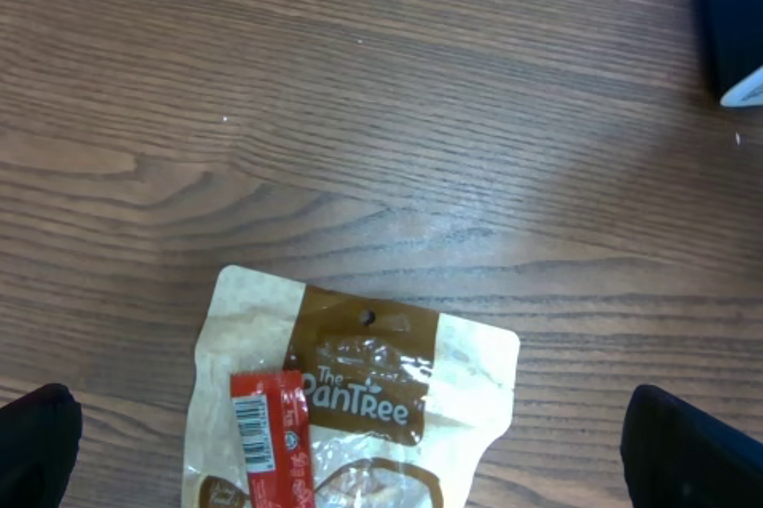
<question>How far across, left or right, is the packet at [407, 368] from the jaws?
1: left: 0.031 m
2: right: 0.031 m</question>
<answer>2</answer>
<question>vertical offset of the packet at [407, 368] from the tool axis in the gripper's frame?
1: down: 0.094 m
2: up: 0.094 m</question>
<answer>1</answer>
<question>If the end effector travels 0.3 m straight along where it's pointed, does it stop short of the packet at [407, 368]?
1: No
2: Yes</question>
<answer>1</answer>
